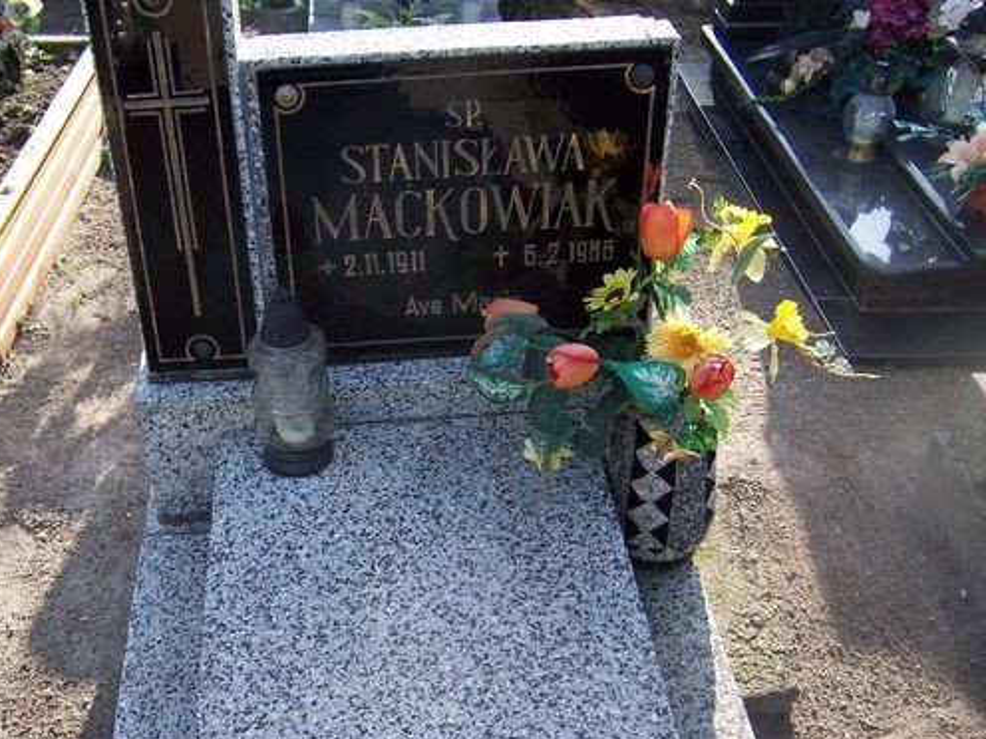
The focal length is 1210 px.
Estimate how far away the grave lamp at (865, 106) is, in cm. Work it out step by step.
Edge pixels: (870, 67), (870, 163)
Real span ≈ 20.6 cm
Span in pixels = 163 − 67 = 96 px
Depth = focal length × real span ÷ span in pixels = 1210 × 20.6 ÷ 96 = 259.6 cm
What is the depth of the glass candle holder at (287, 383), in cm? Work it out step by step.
Edge pixels: (283, 289), (299, 477)
Real span ≈ 27.8 cm
Span in pixels = √((299 − 283)² + (477 − 289)²) = 189 px
Depth = focal length × real span ÷ span in pixels = 1210 × 27.8 ÷ 189 = 178.0 cm
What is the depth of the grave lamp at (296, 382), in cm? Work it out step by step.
Edge pixels: (282, 289), (297, 476)
Real span ≈ 27.7 cm
Span in pixels = √((297 − 282)² + (476 − 289)²) = 188 px
Depth = focal length × real span ÷ span in pixels = 1210 × 27.7 ÷ 188 = 178.3 cm
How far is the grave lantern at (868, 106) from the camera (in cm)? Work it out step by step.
Edge pixels: (869, 67), (869, 163)
Real span ≈ 20.4 cm
Span in pixels = 163 − 67 = 96 px
Depth = focal length × real span ÷ span in pixels = 1210 × 20.4 ÷ 96 = 257.1 cm
